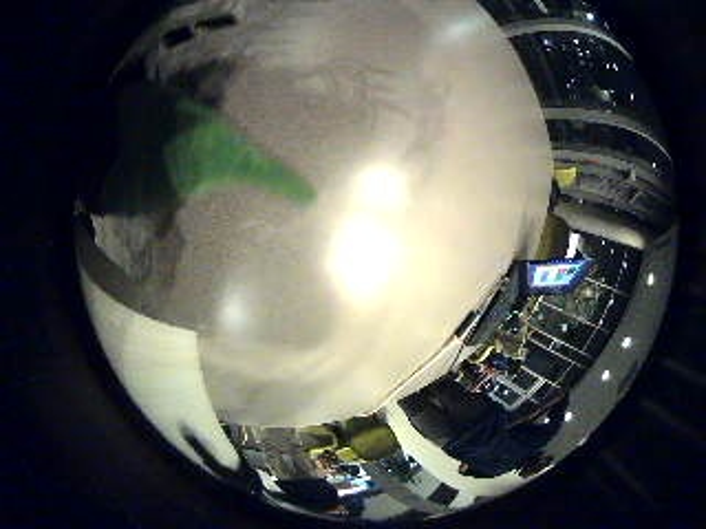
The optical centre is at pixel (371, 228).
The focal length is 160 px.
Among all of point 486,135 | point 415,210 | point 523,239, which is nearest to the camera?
point 415,210

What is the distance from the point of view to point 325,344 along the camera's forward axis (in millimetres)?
126

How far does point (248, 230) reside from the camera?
82 mm

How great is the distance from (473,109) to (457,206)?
0.12m

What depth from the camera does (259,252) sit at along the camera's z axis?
0.09 meters

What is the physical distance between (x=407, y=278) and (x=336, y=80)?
0.17 meters

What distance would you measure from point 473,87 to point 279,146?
225 millimetres

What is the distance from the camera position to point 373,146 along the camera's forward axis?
0.355ft

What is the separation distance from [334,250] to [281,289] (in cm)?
4.7

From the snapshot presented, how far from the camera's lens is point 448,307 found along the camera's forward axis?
0.22 metres

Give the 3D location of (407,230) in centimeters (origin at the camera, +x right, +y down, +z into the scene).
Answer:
(2.7, 0.8, 14.0)

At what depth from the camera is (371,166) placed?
111 millimetres

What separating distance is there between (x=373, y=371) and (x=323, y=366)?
84 mm

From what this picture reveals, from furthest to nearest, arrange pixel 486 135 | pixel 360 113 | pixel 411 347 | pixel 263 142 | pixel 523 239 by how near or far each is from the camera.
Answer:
pixel 523 239, pixel 411 347, pixel 486 135, pixel 360 113, pixel 263 142

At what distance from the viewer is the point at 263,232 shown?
86mm

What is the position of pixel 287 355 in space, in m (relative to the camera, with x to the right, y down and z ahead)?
(-0.078, 0.120, 0.109)

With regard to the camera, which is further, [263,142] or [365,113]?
[365,113]

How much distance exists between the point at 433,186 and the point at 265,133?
0.13m

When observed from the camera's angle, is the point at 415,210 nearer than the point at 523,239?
Yes

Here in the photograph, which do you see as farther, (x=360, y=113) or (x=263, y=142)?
(x=360, y=113)

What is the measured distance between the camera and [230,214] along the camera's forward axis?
75 millimetres

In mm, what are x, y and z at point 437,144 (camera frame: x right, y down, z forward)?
(57, -70, 136)

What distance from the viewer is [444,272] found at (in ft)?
0.61
